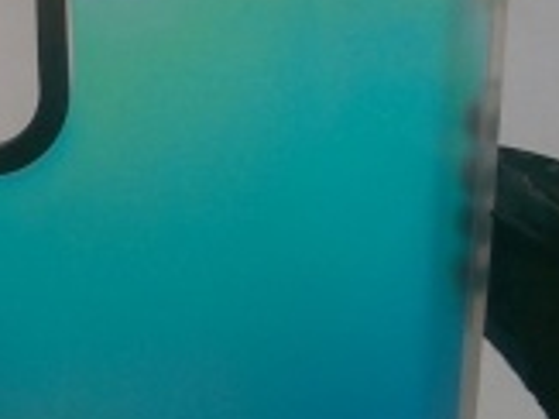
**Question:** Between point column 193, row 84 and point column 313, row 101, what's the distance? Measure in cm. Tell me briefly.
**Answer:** Best guess: 1.3 centimeters.

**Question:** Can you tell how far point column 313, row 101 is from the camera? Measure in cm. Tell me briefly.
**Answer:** Estimated at 8.3 centimeters.

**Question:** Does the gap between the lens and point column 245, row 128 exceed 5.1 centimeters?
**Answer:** Yes

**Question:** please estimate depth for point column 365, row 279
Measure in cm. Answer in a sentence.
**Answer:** It's roughly 9.0 centimeters from the lens.

